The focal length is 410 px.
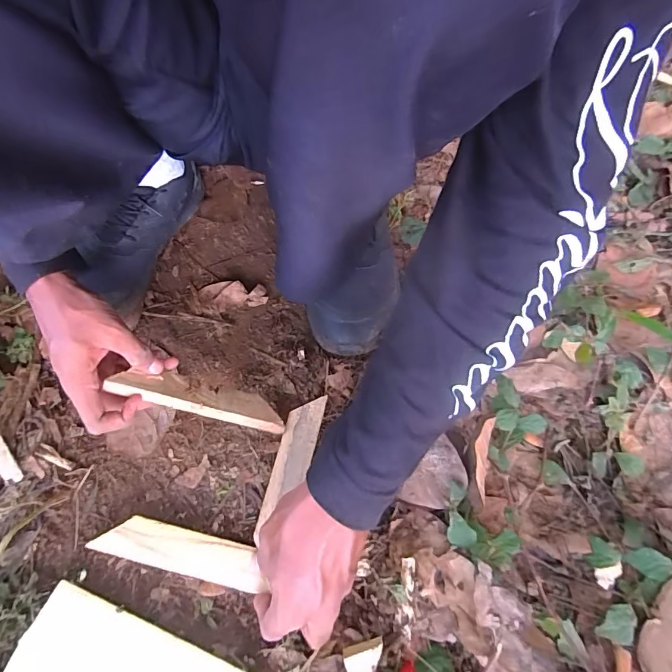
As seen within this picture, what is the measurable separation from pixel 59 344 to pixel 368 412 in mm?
252

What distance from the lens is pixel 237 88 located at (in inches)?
11.75

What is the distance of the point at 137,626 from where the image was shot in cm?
34.4

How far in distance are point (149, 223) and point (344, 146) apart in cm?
35.0

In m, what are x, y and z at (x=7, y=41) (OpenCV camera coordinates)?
(-0.139, -0.124, 0.152)

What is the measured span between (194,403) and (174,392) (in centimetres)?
2.1

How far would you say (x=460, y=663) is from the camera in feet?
1.184

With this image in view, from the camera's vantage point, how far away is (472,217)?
25.4cm

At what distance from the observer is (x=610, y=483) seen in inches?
16.88

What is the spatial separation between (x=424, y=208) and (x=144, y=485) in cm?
44.9

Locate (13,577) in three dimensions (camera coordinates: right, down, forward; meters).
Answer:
(-0.268, 0.199, 0.346)

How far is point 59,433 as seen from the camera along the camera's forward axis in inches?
15.95

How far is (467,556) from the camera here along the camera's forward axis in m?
0.369

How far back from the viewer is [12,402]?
403 mm

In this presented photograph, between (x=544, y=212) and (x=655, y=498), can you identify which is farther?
(x=655, y=498)

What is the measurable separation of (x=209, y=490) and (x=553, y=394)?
355mm

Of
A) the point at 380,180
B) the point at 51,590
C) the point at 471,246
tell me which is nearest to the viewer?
the point at 380,180

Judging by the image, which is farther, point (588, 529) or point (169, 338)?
point (169, 338)

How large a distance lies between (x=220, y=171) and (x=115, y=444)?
386 mm

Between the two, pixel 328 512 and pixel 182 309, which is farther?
pixel 182 309

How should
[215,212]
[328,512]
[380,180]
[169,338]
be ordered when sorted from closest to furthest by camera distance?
1. [380,180]
2. [328,512]
3. [169,338]
4. [215,212]

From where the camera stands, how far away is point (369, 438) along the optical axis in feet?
0.918

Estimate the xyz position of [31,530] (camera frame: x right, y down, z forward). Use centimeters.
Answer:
(-26.7, 16.8, 36.2)
